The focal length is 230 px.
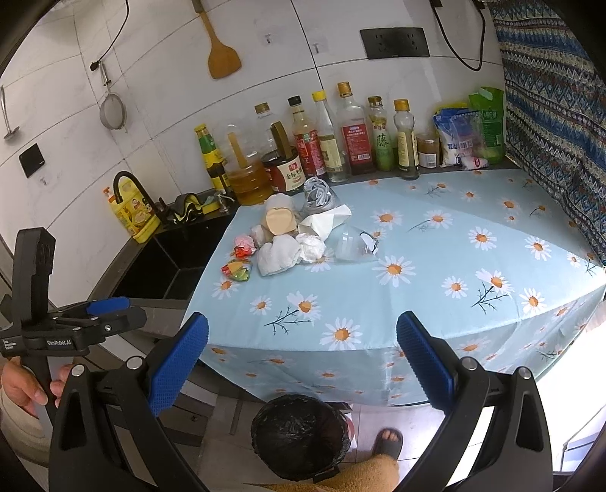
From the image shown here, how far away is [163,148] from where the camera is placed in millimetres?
661

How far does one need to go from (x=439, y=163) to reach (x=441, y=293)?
16.69 inches

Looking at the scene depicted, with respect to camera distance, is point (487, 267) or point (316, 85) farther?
point (316, 85)

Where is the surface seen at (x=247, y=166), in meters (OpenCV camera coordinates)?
(-0.140, -0.227, 0.584)

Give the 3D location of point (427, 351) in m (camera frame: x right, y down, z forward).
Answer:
(0.051, 0.040, 0.077)

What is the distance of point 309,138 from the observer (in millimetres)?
538

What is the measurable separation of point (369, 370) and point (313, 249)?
222mm

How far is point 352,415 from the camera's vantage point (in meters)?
0.866

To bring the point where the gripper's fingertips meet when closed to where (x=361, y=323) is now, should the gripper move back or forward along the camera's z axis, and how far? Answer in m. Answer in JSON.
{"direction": "forward", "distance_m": 0.168}

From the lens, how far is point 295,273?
405 mm

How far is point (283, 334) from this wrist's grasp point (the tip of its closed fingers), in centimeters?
21.1

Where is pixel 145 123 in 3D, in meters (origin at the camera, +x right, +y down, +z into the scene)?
(-0.544, -0.448, 0.590)

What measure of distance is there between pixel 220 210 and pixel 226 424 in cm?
107.5

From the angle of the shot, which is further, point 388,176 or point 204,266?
point 204,266

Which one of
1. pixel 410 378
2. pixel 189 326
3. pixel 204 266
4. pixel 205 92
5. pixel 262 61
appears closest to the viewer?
pixel 189 326

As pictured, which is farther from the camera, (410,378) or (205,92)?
(205,92)

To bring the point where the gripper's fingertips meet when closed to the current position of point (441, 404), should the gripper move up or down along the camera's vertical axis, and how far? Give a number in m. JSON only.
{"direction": "down", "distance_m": 0.019}

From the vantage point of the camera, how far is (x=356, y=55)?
1.362 feet

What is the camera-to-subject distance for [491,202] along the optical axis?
0.375 m

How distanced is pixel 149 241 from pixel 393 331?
2.758ft

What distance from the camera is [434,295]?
11.31 inches

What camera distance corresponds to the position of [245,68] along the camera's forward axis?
0.470 meters

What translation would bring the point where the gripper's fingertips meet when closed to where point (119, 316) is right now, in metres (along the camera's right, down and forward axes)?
(-0.145, 0.016, 0.010)

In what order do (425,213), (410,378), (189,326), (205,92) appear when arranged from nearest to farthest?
(189,326), (410,378), (425,213), (205,92)

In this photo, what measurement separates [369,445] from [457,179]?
1079 millimetres

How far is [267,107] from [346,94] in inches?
7.72

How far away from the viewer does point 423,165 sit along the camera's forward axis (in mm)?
531
